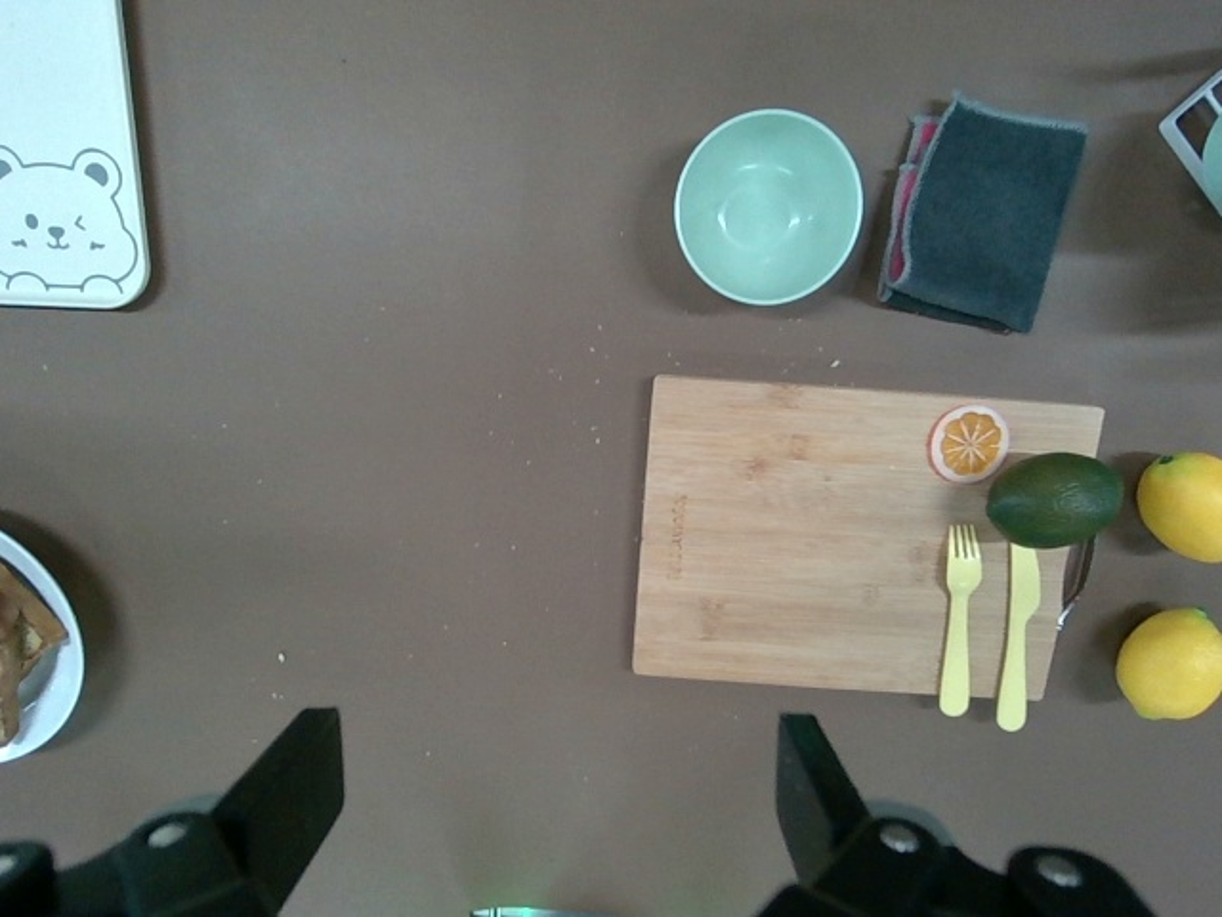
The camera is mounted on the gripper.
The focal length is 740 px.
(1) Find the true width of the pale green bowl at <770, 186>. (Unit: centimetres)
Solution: 12 cm
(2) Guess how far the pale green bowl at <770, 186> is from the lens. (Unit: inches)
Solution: 20 in
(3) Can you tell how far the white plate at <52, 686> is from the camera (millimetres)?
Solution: 594 mm
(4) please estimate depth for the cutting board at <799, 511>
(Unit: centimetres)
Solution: 55 cm
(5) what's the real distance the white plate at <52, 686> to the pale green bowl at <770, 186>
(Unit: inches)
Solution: 27 in
